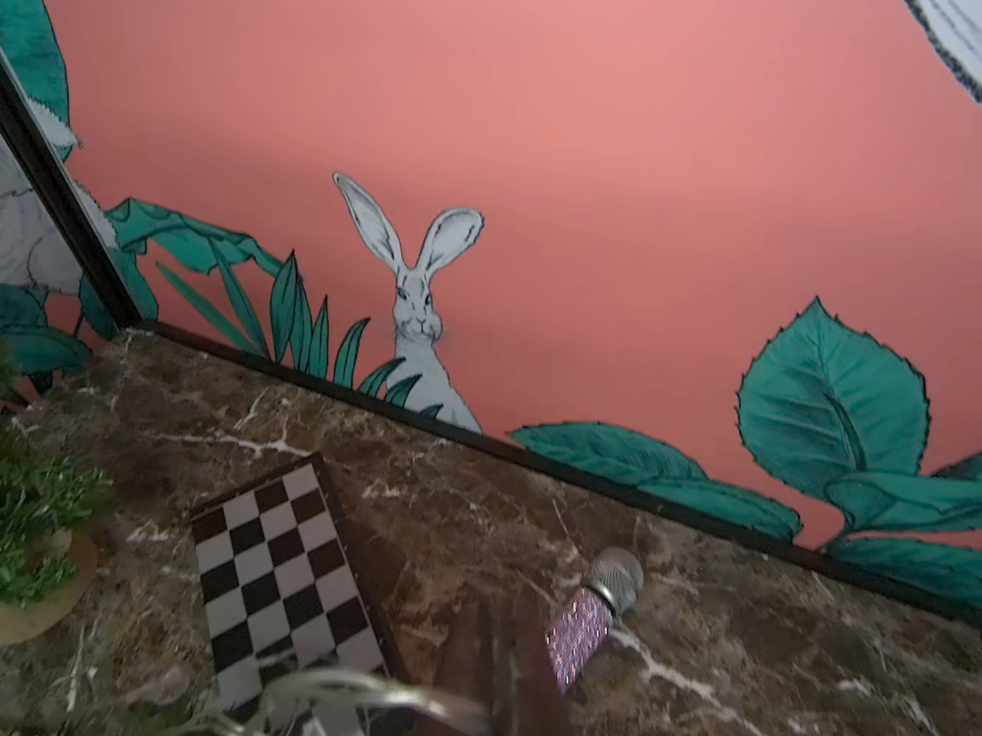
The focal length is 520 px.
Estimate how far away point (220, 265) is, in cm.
69.5
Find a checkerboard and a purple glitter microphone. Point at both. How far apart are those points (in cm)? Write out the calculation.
Checkerboard: at (284, 603), depth ≈ 48.5 cm
Purple glitter microphone: at (609, 590), depth ≈ 47.9 cm
Offset across the image ≈ 30.2 cm
Depth offset = 48.5 - 47.9 = 0.6 cm
Straight-line distance = √(offset across the image² + depth offset²) = √(30.2² + 0.6²) = 30.2 cm
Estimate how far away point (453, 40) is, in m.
0.41
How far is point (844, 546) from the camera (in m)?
0.56
